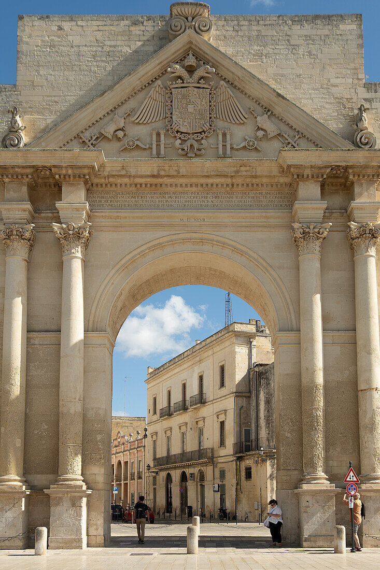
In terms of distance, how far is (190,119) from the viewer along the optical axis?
2122 cm

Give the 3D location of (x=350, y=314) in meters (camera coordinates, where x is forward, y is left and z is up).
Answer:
(20.28, -4.30, -0.80)

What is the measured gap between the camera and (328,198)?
68.8ft

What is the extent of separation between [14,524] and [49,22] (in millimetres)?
14058

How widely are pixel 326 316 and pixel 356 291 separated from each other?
3.38 ft

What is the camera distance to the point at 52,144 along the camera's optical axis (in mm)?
20609

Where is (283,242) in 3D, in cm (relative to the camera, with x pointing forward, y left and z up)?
(2070, -256, 117)

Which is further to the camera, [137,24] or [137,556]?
[137,24]

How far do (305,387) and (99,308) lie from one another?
228 inches

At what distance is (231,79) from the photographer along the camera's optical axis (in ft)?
70.0

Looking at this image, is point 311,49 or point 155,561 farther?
point 311,49

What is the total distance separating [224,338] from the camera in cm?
4834

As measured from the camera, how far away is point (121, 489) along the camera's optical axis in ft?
233

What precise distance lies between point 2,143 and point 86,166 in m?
2.75

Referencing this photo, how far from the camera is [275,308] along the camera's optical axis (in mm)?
20266

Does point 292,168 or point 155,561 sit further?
point 292,168

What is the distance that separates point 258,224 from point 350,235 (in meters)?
2.47

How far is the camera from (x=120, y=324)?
22531 millimetres

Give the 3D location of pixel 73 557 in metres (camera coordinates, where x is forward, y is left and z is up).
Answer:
(16.39, 2.52, -5.90)

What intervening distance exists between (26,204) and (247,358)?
93.8 ft

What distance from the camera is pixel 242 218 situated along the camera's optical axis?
821 inches
